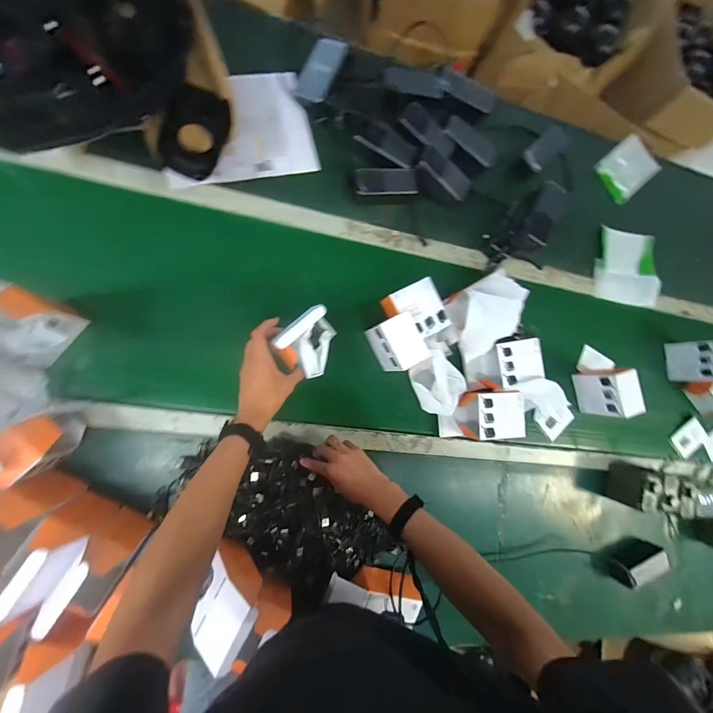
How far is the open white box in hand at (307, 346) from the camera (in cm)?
55.0
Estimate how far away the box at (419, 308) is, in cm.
71.5
